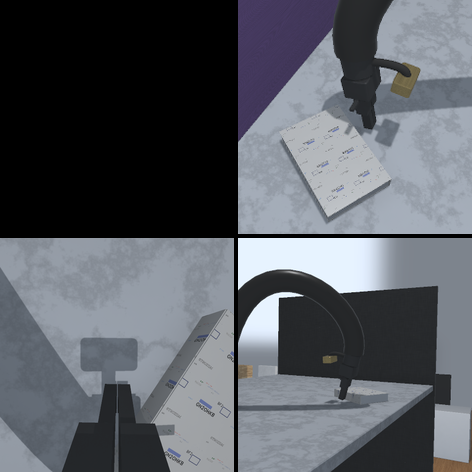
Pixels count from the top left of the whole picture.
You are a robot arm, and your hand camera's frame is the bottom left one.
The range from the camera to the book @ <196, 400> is 12.1 centimetres.
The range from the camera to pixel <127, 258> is 14.0 centimetres.
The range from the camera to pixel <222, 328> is 12.1 centimetres.
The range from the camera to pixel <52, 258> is 13.2 centimetres.
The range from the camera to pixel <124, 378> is 14.4 centimetres.
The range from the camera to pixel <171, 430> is 12.0 centimetres.
